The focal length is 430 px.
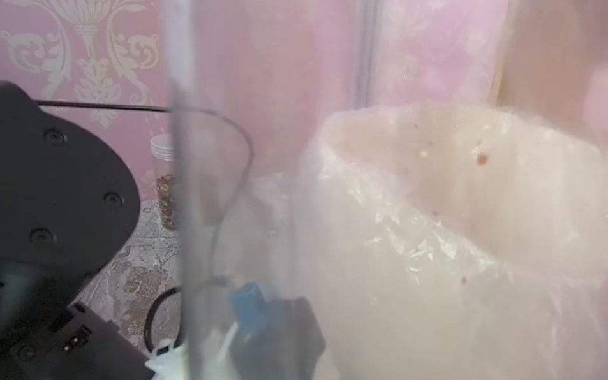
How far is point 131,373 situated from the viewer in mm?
217

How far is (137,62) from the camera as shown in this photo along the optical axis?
0.744 meters

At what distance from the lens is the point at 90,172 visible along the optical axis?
178 millimetres

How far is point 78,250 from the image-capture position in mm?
162

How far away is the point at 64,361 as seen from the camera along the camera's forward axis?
20.5 cm

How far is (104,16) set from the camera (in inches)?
27.70

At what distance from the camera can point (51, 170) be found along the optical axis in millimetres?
171

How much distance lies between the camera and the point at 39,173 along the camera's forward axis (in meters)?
0.169

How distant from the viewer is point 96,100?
0.738m

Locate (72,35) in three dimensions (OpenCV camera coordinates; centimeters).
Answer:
(-29.9, -19.2, 69.4)
